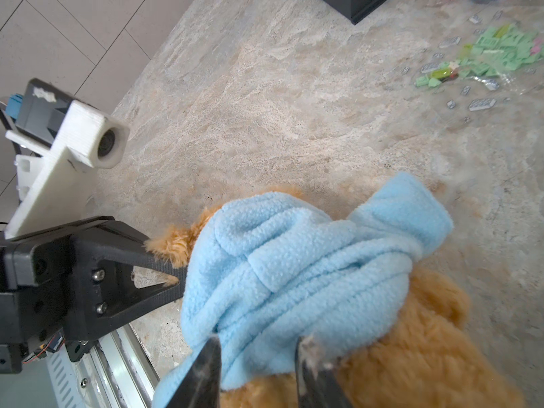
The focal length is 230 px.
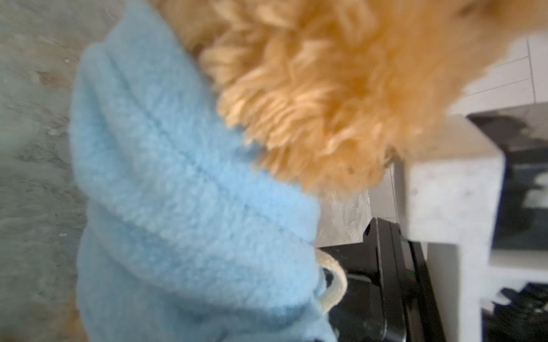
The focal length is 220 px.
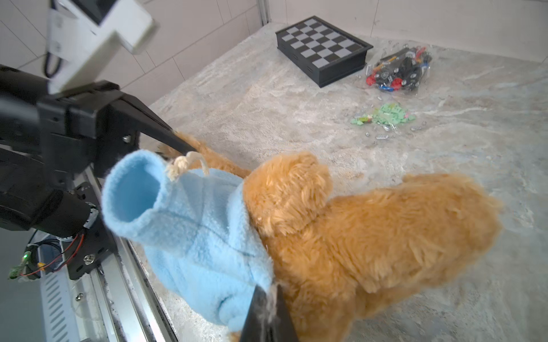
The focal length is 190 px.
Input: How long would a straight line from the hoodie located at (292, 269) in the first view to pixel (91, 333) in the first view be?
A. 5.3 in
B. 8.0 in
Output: A.
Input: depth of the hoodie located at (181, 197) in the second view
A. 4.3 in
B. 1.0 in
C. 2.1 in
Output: C.
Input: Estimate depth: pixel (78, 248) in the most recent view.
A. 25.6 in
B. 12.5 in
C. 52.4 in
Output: B.
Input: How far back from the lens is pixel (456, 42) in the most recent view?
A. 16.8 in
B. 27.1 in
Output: A.
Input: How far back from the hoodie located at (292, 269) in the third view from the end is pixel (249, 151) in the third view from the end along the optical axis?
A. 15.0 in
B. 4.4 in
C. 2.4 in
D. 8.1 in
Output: D.
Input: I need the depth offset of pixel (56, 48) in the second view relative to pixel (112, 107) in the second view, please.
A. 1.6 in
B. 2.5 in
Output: B.
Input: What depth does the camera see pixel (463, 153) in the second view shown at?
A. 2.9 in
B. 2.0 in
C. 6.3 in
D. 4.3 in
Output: B.
